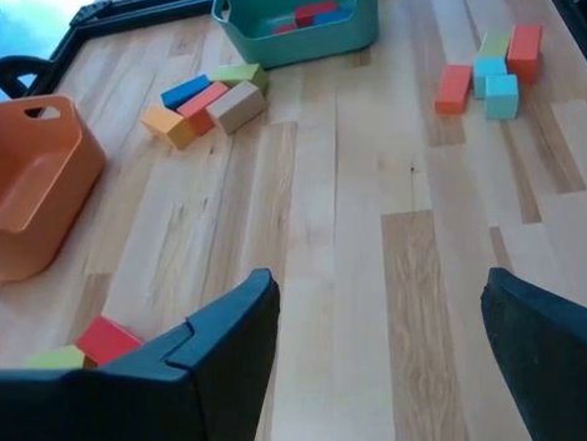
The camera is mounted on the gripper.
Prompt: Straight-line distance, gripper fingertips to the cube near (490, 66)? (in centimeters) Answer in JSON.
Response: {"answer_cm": 38.3}

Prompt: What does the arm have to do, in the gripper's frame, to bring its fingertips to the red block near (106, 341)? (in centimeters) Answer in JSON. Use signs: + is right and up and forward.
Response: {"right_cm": -20.1, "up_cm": -14.8, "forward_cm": 17.3}

